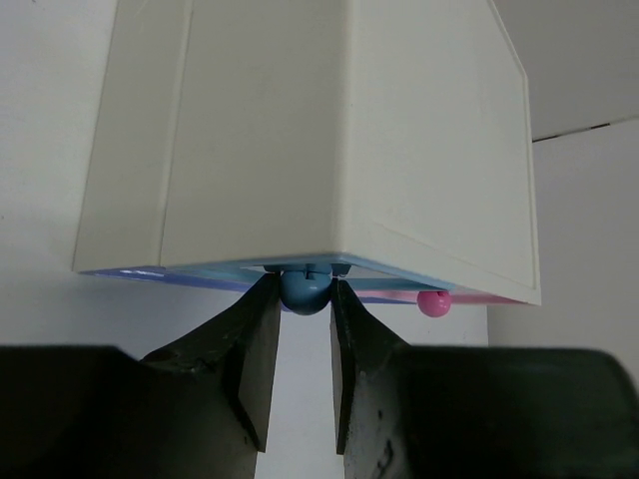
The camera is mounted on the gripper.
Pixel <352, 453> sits 70 mm from the camera.
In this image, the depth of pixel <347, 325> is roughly 96 mm.
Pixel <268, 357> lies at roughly 121 mm from the camera.
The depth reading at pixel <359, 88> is 102 mm.
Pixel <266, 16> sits 124 mm from the camera.
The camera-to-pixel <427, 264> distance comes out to 124 mm.
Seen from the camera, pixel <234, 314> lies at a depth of 102 mm.
